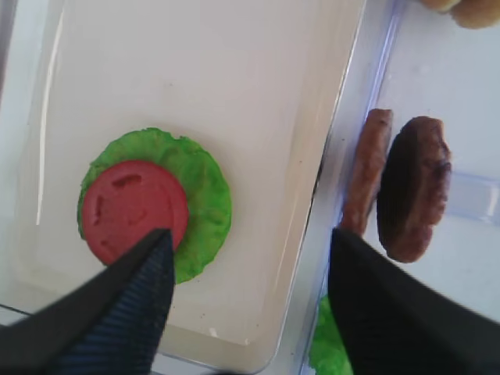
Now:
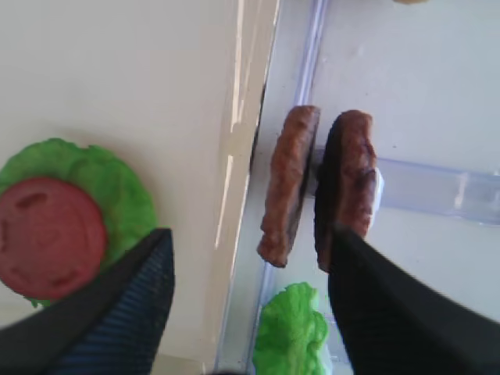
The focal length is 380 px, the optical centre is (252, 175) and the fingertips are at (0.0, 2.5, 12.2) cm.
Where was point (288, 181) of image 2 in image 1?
[373, 168]
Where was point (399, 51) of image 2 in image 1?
[461, 70]
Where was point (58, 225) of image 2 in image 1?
[147, 204]
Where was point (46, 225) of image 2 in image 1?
[137, 204]
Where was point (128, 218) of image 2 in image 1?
[208, 203]
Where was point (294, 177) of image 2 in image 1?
[378, 165]
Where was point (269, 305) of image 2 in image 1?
[325, 298]
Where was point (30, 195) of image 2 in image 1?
[125, 176]
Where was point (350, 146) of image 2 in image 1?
[427, 142]
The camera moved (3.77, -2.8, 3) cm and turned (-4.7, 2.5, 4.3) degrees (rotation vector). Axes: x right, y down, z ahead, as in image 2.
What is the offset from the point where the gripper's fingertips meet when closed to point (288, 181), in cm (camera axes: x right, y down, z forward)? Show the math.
Match in image 1: (373, 168)
Lens distortion: small
Corrected for the turn = (373, 168) rotated by (4.7, -2.5, -4.3) degrees = (354, 129)
Shift in x = 354 − 288 = 66 px
Pixels from centre = 354 − 252 = 102 px
Depth = (focal length × move right − pixels from centre × move ahead) ÷ shift = (380 × 3.77 − 102 × 3) ÷ 66 = (1432.6 − 306) ÷ 66 = 1126.6 ÷ 66 = 17.1 cm
Right of the camera = (x − centre x) × depth ÷ focal length = (288 − 252) × 17.1 ÷ 380 = 1.6 cm
Down from the camera = (y − centre y) × depth ÷ focal length = (181 − 175) × 17.1 ÷ 380 = 0.3 cm
Offset = (right, down, depth) − fingertips = (1.6, 0.3, 17.1) − (0.0, 2.5, 12.2) = (1.6, -2.2, 4.9) cm
If I closed now, would that point be between the fingertips? no
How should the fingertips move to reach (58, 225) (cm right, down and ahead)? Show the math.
Match in image 1: (147, 204)
Lens distortion: small
Corrected for the turn = (147, 204) rotated by (4.7, -2.5, -4.3) degrees = (131, 181)
Shift in x = 131 − 58 = 73 px
Pixels from centre = 131 − 252 = -121 px
Depth = (focal length × move right − pixels from centre × move ahead) ÷ shift = (380 × 3.77 − (-121) × 3) ÷ 73 = (1432.6 − (-363)) ÷ 73 = 1795.6 ÷ 73 = 24.6 cm
Right of the camera = (x − centre x) × depth ÷ focal length = (58 − 252) × 24.6 ÷ 380 = -12.6 cm
Down from the camera = (y − centre y) × depth ÷ focal length = (225 − 175) × 24.6 ÷ 380 = 3.2 cm
Offset = (right, down, depth) − fingertips = (-12.6, 3.2, 24.6) − (0.0, 2.5, 12.2) = (-12.6, 0.7, 12.4) cm
If I closed now, would that point be between the fingertips? no
